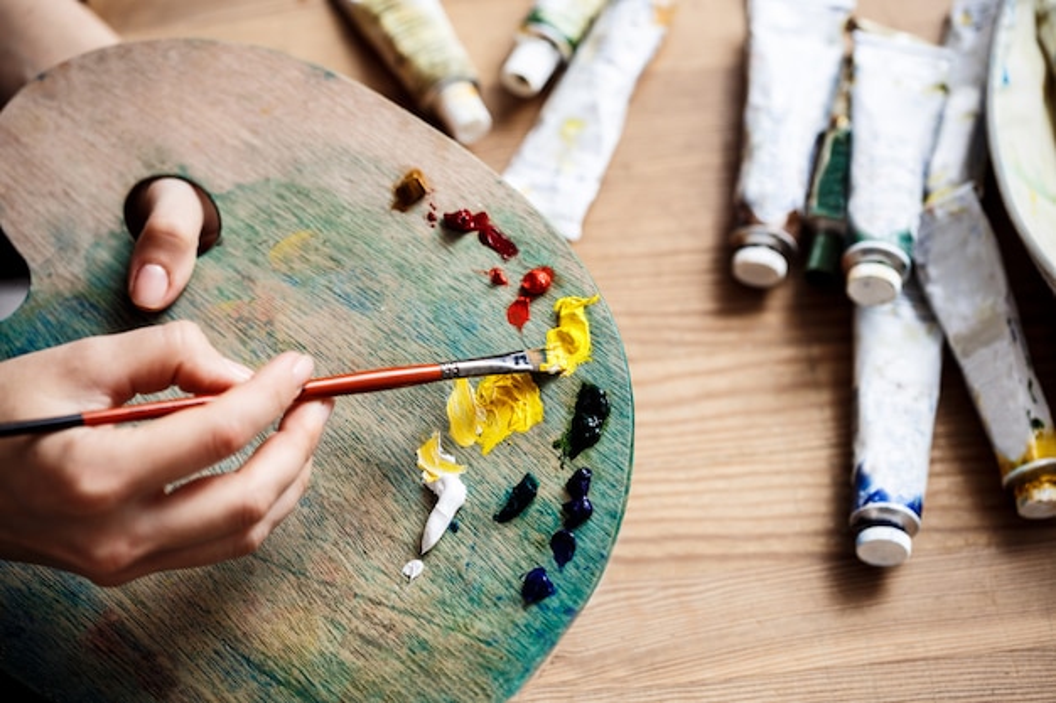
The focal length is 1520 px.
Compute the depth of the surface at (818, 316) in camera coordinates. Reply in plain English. The depth of the surface at (818, 316) is 59.5 cm.
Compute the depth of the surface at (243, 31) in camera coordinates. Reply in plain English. The depth of the surface at (243, 31) is 65.2 cm.
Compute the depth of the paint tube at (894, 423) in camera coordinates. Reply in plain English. The depth of the paint tube at (894, 423) is 55.7 cm.
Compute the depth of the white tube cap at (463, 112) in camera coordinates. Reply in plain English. The depth of the white tube cap at (463, 112) is 60.7 cm.
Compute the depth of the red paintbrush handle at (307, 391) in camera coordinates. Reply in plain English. The depth of the red paintbrush handle at (307, 391) is 44.5 cm.
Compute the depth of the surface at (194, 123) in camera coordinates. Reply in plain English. The depth of the surface at (194, 123) is 52.5 cm.
